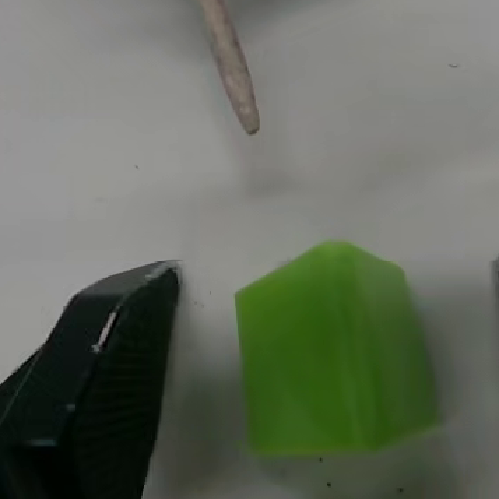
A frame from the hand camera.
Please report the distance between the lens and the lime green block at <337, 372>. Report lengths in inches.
approximately 3.0 in
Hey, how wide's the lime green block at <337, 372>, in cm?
approximately 3.2 cm
